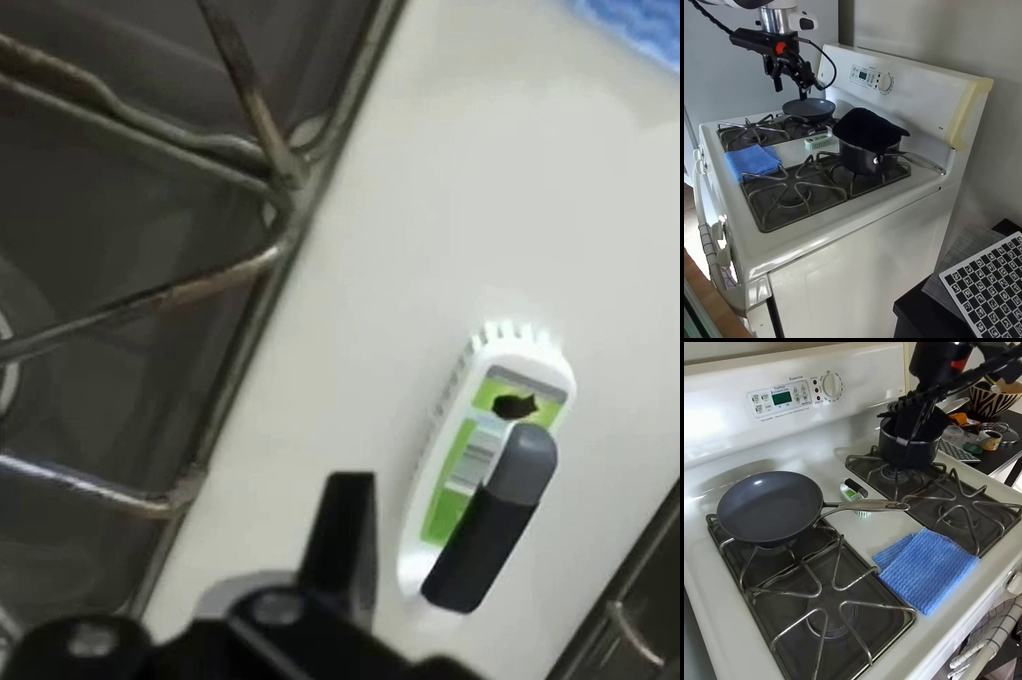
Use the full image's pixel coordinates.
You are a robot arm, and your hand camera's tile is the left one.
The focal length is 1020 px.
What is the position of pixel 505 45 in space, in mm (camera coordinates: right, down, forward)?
(51, -90, 315)

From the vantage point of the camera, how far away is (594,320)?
0.354m

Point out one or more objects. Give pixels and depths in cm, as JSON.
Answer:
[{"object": "white stovetop", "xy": [589, 219], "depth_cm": 33.9}, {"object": "green-and-white brush", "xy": [450, 491], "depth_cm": 34.3}]

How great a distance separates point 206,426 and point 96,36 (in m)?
0.134

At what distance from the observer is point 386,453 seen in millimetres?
379

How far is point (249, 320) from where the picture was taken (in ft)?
1.163

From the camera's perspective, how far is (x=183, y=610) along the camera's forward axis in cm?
41.2

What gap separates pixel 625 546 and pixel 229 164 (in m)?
0.213

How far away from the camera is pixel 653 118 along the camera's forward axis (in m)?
0.323

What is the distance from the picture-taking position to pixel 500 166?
1.087ft

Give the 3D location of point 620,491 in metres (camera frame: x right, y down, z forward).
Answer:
(0.109, 0.059, 0.386)

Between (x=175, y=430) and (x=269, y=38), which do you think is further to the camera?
(x=175, y=430)

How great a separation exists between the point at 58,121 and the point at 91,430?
11.0 centimetres

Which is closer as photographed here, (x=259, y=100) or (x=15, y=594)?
(x=259, y=100)

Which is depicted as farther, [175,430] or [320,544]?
[175,430]

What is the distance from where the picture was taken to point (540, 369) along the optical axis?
1.078 feet

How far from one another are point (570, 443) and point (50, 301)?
191 millimetres

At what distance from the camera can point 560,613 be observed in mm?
413
